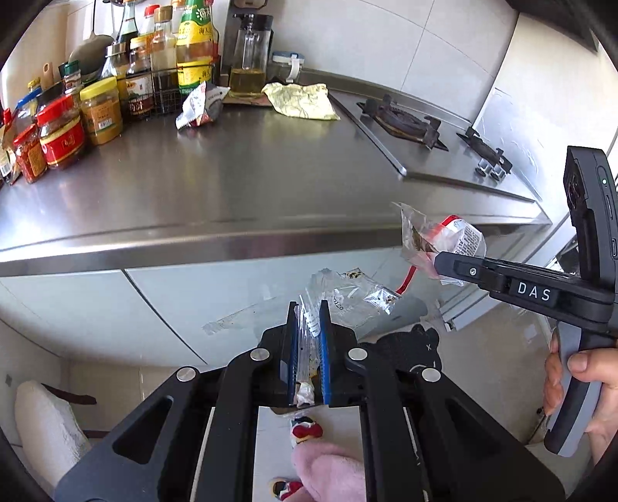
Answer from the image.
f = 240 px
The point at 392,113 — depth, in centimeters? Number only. 45.3
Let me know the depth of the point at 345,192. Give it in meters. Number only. 0.270
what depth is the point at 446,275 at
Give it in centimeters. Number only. 16.0
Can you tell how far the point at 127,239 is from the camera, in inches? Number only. 6.7
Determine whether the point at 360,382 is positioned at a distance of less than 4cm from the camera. no
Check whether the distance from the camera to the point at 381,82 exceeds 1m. no
